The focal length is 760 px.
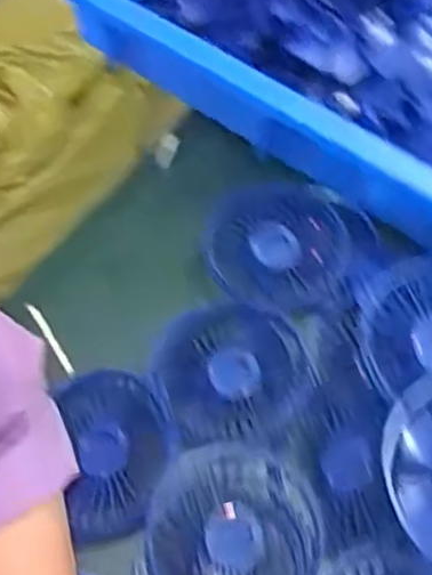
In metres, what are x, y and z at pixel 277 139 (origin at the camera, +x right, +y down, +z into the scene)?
(0.039, -0.096, 0.492)

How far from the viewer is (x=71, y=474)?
1.297 ft

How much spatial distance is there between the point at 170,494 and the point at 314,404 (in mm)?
105

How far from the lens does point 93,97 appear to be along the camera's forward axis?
1.122m

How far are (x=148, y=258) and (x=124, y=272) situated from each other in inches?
0.81

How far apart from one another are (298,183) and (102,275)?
0.521 feet

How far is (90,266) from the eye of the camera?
54.9 centimetres

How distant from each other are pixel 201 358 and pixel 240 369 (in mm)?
25

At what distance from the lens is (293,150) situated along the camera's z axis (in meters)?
0.490

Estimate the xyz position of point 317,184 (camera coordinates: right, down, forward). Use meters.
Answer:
(0.065, -0.066, 0.491)

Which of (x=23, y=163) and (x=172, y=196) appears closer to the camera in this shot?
(x=172, y=196)

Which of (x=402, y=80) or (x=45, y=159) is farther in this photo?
(x=45, y=159)

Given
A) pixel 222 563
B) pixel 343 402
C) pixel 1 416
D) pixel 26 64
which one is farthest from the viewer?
pixel 26 64

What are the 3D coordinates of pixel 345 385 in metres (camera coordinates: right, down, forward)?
(0.076, 0.058, 0.457)

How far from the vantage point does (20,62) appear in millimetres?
1085

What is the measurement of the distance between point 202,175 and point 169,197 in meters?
0.030

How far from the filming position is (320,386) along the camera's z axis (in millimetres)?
460

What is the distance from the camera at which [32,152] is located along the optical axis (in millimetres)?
1136

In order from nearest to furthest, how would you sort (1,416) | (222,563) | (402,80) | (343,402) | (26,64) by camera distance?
1. (1,416)
2. (222,563)
3. (343,402)
4. (402,80)
5. (26,64)

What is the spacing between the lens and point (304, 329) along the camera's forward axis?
47.2cm

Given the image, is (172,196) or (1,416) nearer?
(1,416)

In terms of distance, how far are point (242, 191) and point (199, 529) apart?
22.6 cm

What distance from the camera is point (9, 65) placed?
108.4 centimetres
